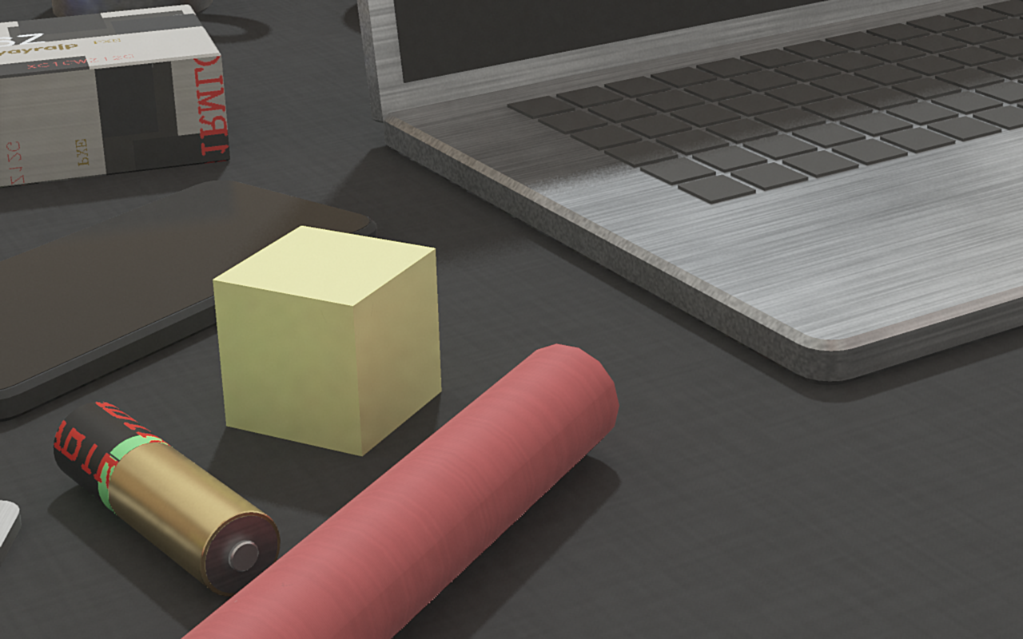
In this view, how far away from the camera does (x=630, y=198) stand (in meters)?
0.561

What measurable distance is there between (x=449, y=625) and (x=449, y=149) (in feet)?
0.828

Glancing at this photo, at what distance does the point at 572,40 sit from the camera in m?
0.670

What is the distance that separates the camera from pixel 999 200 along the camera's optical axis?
55.2cm

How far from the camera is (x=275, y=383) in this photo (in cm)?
45.0

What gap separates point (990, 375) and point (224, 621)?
22.0 cm

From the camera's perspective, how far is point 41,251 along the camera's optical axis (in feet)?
1.789

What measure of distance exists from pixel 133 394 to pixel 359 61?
0.286 metres

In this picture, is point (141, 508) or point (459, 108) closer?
point (141, 508)

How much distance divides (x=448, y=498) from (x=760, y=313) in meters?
0.133

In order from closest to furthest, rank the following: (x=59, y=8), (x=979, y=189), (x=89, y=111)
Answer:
(x=979, y=189), (x=89, y=111), (x=59, y=8)

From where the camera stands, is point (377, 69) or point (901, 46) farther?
point (901, 46)

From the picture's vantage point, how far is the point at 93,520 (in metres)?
0.422

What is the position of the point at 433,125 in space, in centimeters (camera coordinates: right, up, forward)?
(-2.5, 6.2, 62.8)

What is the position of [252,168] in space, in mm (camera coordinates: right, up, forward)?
(-83, 48, 629)

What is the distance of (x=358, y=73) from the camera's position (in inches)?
28.49

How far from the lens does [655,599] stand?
0.388 metres
